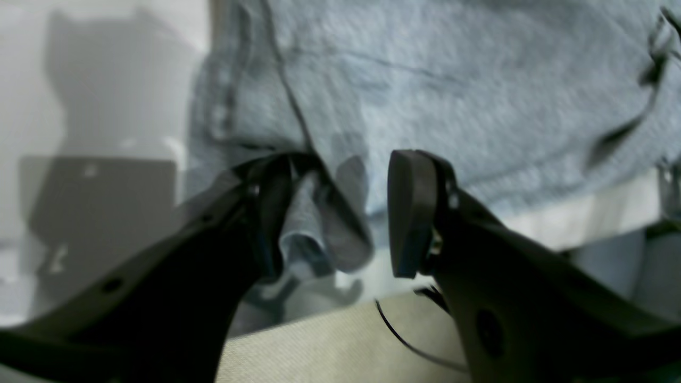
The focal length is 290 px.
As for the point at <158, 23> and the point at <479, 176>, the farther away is the point at <479, 176>.
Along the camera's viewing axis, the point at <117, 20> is 9.9 cm out.
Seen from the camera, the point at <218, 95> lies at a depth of 11.3 cm.
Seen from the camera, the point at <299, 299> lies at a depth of 14.9 cm.
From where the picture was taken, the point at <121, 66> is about 10.2 cm away.
